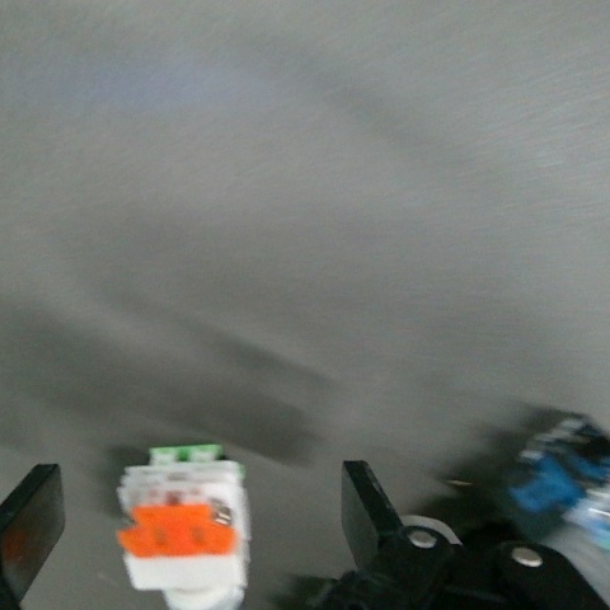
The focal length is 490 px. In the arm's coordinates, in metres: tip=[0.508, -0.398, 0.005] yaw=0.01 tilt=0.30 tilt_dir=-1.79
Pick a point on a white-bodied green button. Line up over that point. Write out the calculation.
White-bodied green button: pixel (183, 535)
Where the gripper would land: (204, 496)
Gap right in the image: about -0.004 m
Gap up in the image: about 0.002 m
Image right, in the arm's axes = (cos(yaw), sin(yaw)) = (cos(0.01), sin(0.01)) = (1.000, 0.010)
Image up, in the arm's axes = (-sin(yaw), cos(yaw)) = (-0.010, 1.000)
Move = gap right * image right + gap up * image up = -0.004 * (1.000, 0.010) + 0.002 * (-0.010, 1.000) = (-0.004, 0.002) m
New position = tip + move = (0.508, -0.398) + (-0.004, 0.002) = (0.504, -0.396) m
Length of the move = sqrt((-0.004)^2 + 0.002^2) = 0.004 m
Already lined up (within 0.02 m)? 0.004 < 0.02, so yes
